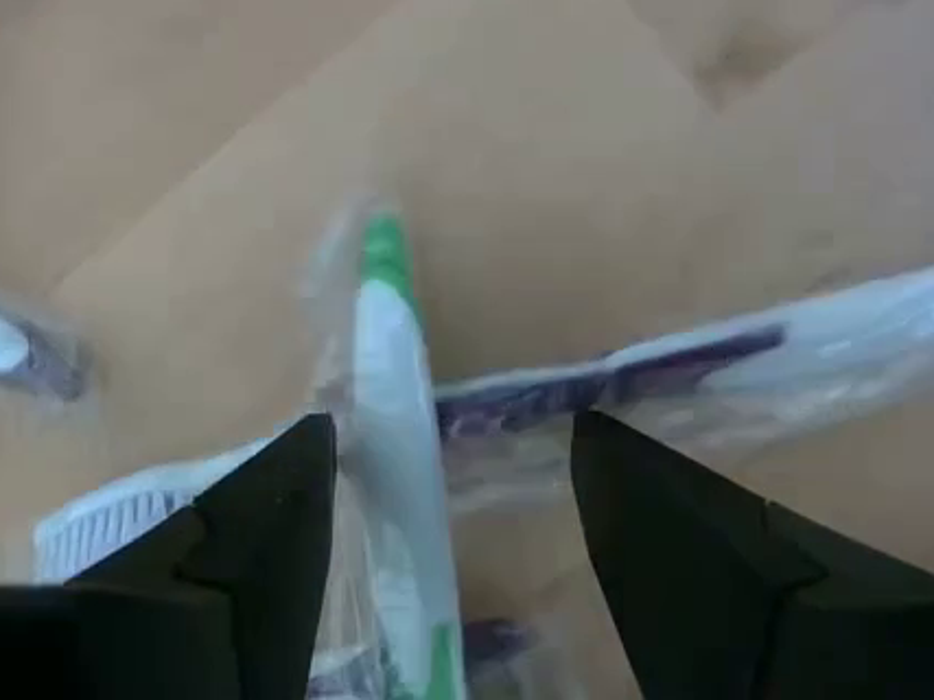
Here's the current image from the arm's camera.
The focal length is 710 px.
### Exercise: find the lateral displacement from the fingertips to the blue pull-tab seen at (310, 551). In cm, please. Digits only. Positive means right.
Not in this picture.

